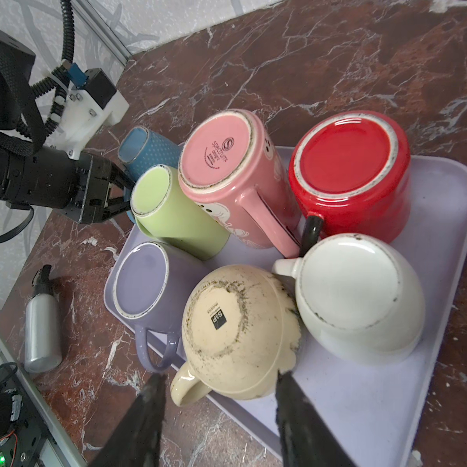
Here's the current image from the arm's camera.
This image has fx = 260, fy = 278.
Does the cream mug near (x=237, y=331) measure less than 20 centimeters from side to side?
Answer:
yes
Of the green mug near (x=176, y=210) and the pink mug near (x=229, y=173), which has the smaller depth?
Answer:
the pink mug
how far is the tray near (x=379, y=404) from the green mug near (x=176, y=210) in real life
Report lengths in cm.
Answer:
22.6 centimeters
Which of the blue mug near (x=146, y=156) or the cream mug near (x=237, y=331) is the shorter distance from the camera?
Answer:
the cream mug
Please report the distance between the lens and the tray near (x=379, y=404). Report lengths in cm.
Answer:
19.9 centimeters
